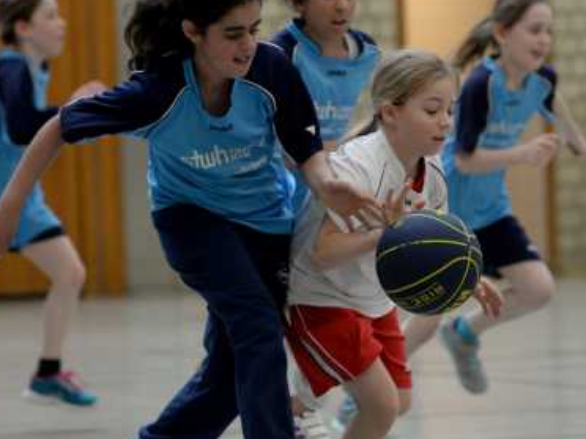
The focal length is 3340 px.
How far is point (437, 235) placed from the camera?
7.54 metres

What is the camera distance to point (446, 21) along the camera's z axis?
91.9 feet

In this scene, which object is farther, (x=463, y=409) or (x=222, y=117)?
(x=463, y=409)

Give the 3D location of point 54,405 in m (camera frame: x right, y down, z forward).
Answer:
(-0.95, 0.74, 13.32)

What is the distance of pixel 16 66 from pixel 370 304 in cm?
479

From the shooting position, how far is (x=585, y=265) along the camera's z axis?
1045 inches

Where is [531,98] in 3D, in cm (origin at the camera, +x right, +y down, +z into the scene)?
(88, -45, 1230)

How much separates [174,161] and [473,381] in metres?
4.71

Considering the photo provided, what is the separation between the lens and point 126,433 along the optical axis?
38.3ft

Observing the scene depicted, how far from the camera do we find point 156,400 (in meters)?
13.3

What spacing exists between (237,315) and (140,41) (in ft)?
2.29

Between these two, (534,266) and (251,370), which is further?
(534,266)

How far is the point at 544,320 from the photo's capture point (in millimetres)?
19421

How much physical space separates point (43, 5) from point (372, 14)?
1246cm

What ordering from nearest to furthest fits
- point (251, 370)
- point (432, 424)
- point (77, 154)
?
point (251, 370) < point (432, 424) < point (77, 154)

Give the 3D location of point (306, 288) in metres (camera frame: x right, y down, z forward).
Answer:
(0.03, 0.16, 7.90)

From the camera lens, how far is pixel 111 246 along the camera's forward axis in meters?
24.4

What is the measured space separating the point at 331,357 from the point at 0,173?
5405 mm

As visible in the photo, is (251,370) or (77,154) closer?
(251,370)

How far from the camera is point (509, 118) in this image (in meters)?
12.2

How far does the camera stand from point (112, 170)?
2429 cm

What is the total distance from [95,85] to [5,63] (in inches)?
148

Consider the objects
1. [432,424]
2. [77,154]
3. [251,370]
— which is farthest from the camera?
[77,154]
